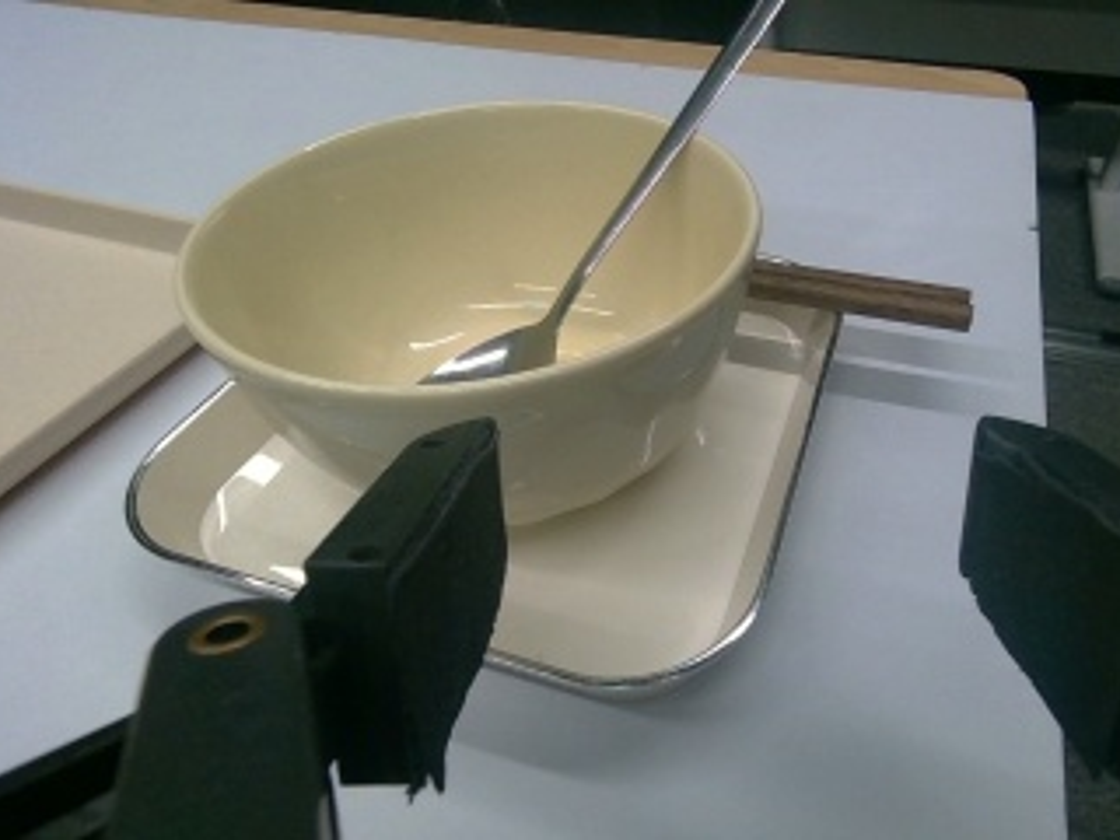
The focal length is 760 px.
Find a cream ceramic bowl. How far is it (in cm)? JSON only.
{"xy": [397, 243], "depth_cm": 20.7}
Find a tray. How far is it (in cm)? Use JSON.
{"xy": [638, 575], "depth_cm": 17.7}
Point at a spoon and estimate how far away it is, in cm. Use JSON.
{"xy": [523, 351], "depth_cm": 19.1}
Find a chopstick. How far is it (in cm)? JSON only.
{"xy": [908, 302], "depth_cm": 21.1}
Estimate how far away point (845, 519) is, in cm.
18.9
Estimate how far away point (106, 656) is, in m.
0.16
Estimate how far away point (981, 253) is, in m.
0.28
